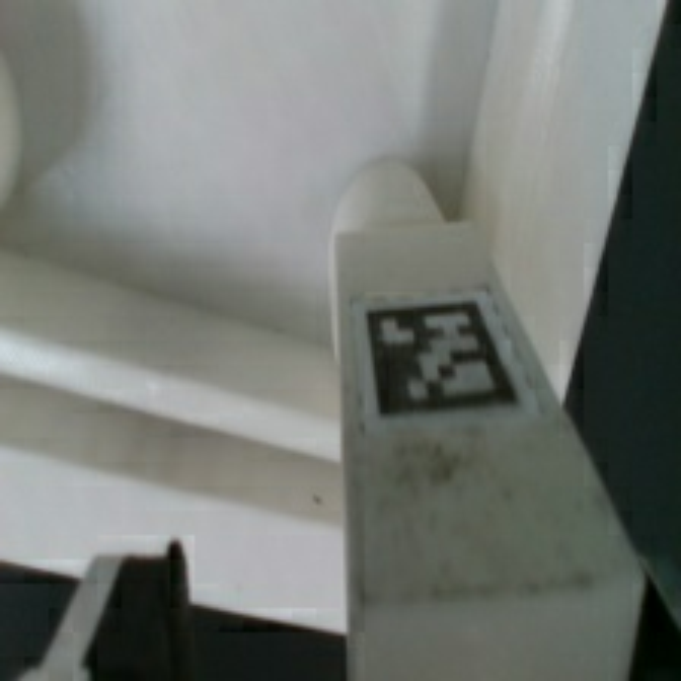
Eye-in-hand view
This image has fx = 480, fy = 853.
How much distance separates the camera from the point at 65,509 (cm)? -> approx. 12.0 centimeters
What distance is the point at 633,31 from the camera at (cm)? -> approx. 10.2 centimeters
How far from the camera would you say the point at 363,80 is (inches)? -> approx. 4.9 inches
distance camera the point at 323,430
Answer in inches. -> approx. 4.8 inches
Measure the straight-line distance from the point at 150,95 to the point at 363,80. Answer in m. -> approx. 0.054 meters
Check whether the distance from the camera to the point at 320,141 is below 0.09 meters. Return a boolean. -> false
